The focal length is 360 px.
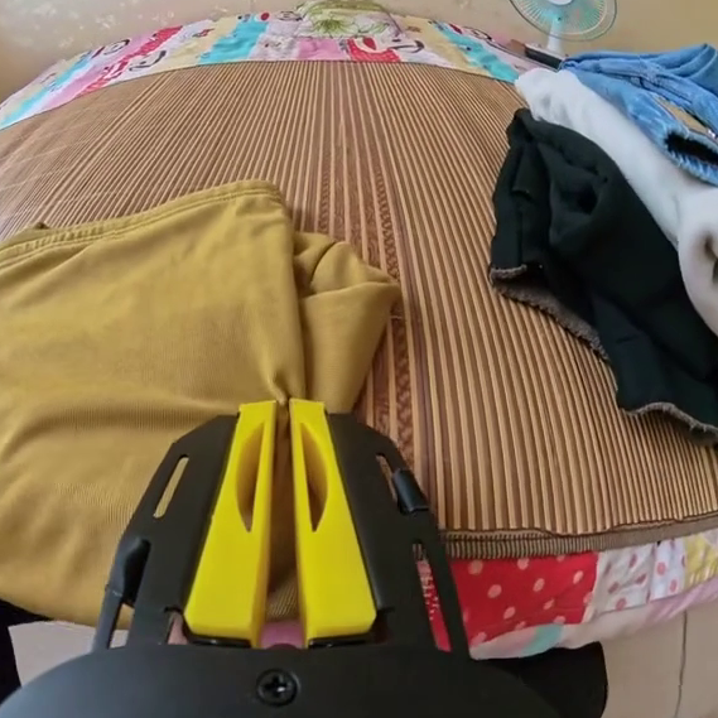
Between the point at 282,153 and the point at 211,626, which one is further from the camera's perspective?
the point at 282,153

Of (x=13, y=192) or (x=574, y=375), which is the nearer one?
(x=574, y=375)

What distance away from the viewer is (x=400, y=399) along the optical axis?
20.9cm

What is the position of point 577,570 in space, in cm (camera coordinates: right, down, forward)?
(13.7, 11.5, 16.8)

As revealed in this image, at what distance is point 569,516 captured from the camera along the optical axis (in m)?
0.18

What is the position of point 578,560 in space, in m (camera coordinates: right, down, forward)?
(0.137, 0.110, 0.171)

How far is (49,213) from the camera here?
0.30m

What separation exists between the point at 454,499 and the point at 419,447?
34mm

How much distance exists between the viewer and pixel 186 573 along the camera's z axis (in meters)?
0.06

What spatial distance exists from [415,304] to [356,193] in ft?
0.46

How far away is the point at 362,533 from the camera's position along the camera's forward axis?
7.4 centimetres

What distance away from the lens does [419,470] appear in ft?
0.61

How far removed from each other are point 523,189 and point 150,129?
48.7 cm

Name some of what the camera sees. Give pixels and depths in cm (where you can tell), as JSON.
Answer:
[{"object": "yellow long sleeve", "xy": [86, 352]}, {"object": "patchwork quilt", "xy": [555, 586], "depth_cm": 16.7}, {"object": "striped mat", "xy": [427, 177], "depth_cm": 35.2}]

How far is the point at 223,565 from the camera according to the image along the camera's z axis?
60 mm

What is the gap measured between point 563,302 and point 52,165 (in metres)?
0.66

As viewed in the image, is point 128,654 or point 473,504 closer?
point 128,654

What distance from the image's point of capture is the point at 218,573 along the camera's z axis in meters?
0.06
